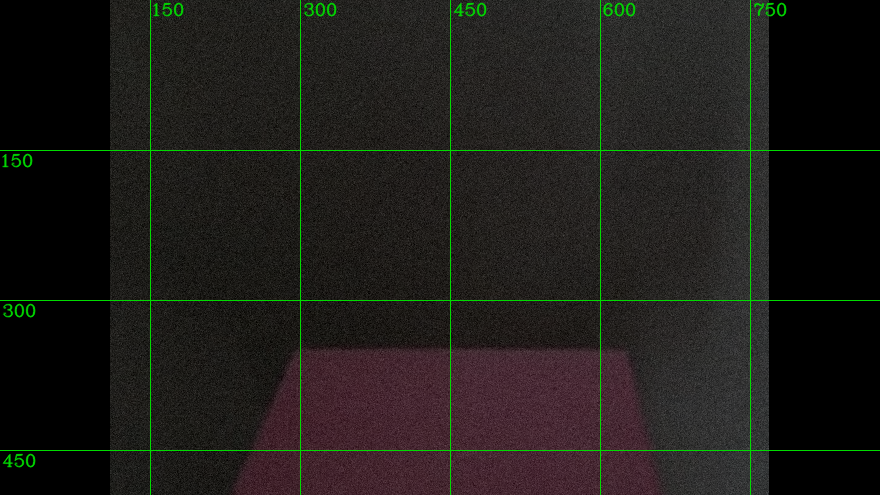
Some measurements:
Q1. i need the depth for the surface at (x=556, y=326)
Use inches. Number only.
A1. 7.6

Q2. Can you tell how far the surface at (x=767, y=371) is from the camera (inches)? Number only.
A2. 7.4

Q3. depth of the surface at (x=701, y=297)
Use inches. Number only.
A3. 7.3

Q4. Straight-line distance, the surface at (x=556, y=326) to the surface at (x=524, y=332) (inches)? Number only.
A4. 0.3

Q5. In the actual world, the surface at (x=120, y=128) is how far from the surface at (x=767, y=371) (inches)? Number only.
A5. 5.6

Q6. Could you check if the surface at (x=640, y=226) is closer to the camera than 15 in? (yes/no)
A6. Yes

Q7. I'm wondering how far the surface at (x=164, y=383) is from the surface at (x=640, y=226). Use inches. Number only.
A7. 4.3

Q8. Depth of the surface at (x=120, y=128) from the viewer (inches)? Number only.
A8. 7.9

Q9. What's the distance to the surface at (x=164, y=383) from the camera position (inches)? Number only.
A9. 8.3

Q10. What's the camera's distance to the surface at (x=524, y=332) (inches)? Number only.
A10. 7.7

